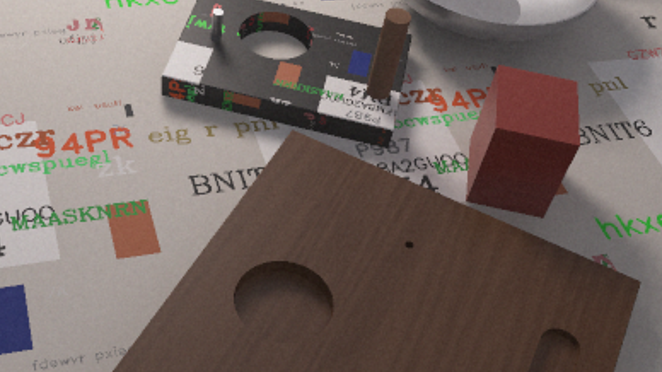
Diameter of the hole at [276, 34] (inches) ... 1.5
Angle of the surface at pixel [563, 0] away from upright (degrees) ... 54
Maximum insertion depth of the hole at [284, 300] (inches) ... 0.3
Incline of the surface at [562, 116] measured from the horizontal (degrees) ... 0
